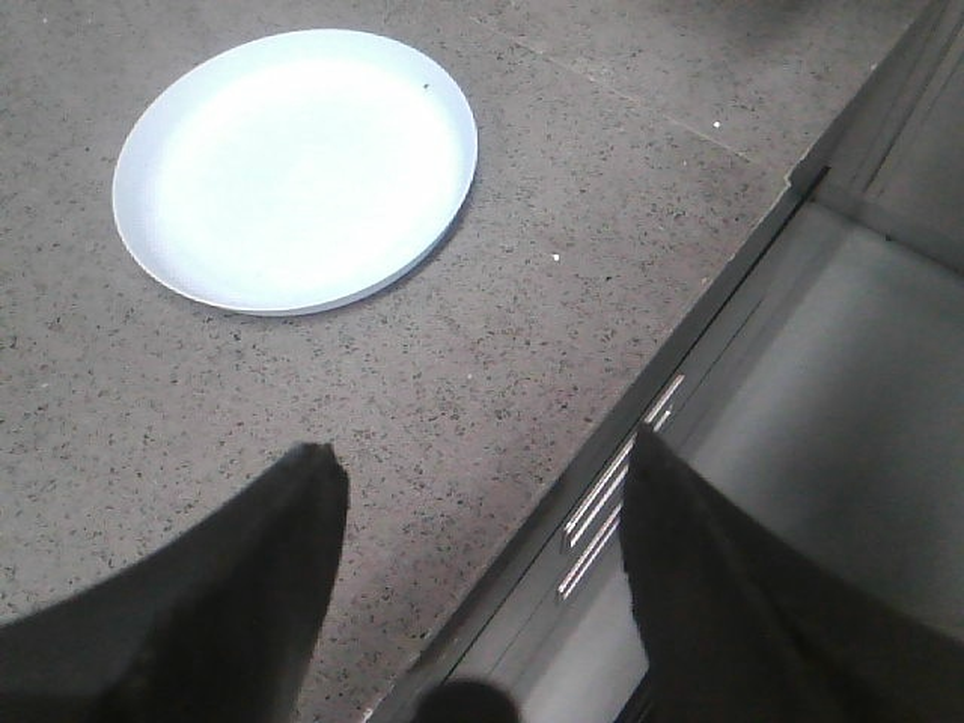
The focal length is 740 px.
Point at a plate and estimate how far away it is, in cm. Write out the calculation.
Location: (289, 179)
Endpoints: (115, 172), (473, 172)
Apparent size = 473 − 115 = 358 px
Real size ≈ 18.2 cm
Depth = focal length × real size ÷ apparent size = 740 × 18.2 ÷ 358 = 37.6 cm
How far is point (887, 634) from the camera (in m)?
0.07
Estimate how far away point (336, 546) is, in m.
0.12
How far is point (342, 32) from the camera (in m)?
0.41
